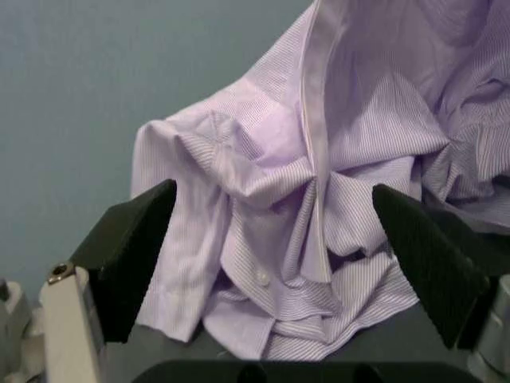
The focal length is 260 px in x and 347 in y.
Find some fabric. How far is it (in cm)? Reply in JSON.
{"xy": [376, 92], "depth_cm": 24.7}
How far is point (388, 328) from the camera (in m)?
0.201
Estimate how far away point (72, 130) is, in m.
0.397
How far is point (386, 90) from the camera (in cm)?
24.7
